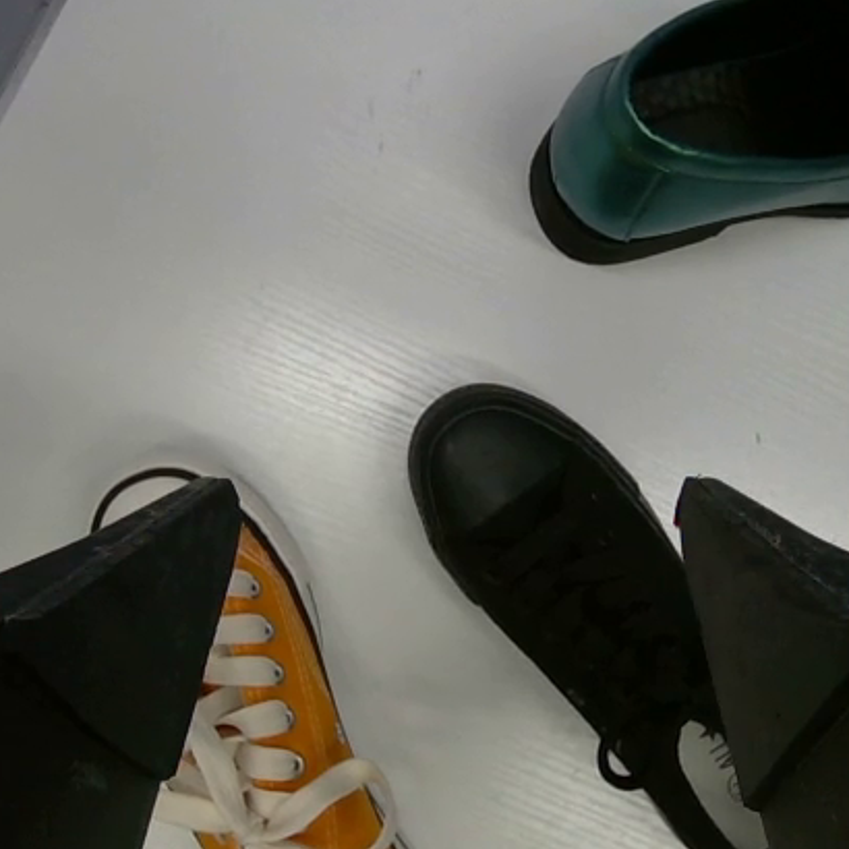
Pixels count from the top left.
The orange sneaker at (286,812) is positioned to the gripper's left.
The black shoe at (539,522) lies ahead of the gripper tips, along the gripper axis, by 8.8 cm.
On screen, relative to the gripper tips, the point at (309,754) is lower.
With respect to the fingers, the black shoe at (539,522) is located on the right.
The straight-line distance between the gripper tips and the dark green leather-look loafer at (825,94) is 29.6 cm.
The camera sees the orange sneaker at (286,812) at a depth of 28.2 cm.
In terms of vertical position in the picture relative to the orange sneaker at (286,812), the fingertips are further up.
